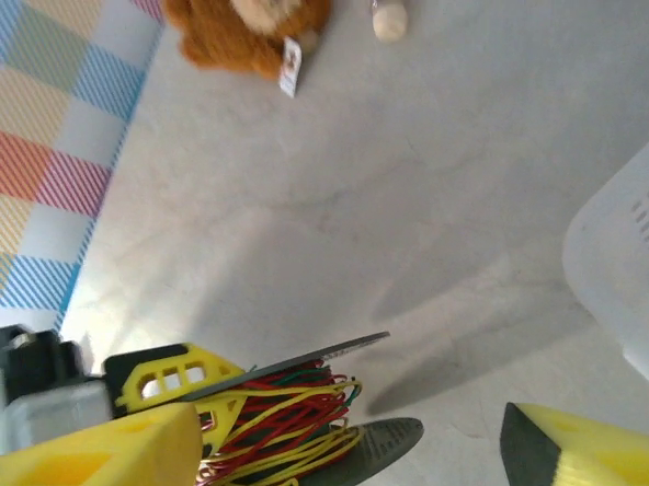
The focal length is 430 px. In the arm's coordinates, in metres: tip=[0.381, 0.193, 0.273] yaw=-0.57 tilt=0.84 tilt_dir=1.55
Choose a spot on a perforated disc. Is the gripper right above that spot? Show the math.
Perforated disc: pixel (388, 440)
Spot straight below the gripper: (531, 382)
Gap right in the picture ≈ -0.065 m
Gap up in the picture ≈ -0.030 m
Picture right, in the arm's axes = (cos(yaw), sin(yaw)) = (cos(-0.57), sin(-0.57)) = (0.842, -0.540)
Picture up, in the arm's axes = (-sin(yaw), cos(yaw)) = (0.540, 0.842)
Move = gap right * picture right + gap up * picture up = -0.065 * (0.842, -0.540) + (-0.030) * (0.540, 0.842) = (-0.071, 0.010) m
Goal = tip + move = (0.381, 0.193) + (-0.071, 0.010) = (0.310, 0.203) m
Length of the move = sqrt((-0.071)^2 + 0.010^2) = 0.072 m
Lined up (within 0.02 m)? 0.072 >= 0.02, so no
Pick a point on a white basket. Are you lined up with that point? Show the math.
White basket: pixel (632, 257)
Spot straight below the gripper: (531, 382)
Gap right in the picture ≈ 0.069 m
Gap up in the picture ≈ 0.072 m
Picture right, in the arm's axes = (cos(yaw), sin(yaw)) = (cos(-0.57), sin(-0.57)) = (0.842, -0.540)
Picture up, in the arm's axes = (-sin(yaw), cos(yaw)) = (0.540, 0.842)
Move = gap right * picture right + gap up * picture up = 0.069 * (0.842, -0.540) + 0.072 * (0.540, 0.842) = (0.097, 0.023) m
Goal = tip + move = (0.381, 0.193) + (0.097, 0.023) = (0.478, 0.216) m
Length of the move = sqrt(0.097^2 + 0.023^2) = 0.100 m
Lined up (within 0.02 m)? 0.100 >= 0.02, so no
